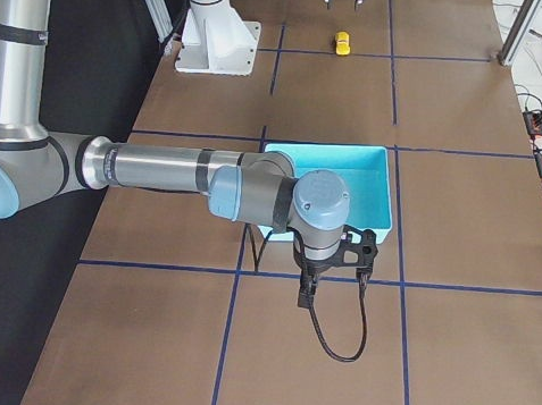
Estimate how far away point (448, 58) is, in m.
1.462
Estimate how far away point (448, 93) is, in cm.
136.4
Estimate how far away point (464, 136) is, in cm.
126.6
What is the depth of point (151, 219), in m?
1.105
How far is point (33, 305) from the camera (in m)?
1.038
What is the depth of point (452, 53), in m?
1.477
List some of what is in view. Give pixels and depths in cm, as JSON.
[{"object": "yellow beetle toy car", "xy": [342, 38], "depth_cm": 147.1}]
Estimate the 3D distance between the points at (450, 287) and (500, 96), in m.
0.673
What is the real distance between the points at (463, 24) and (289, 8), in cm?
66.1
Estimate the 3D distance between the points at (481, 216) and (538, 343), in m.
0.320
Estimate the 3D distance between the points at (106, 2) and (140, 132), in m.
0.390
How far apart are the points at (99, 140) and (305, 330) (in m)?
0.591
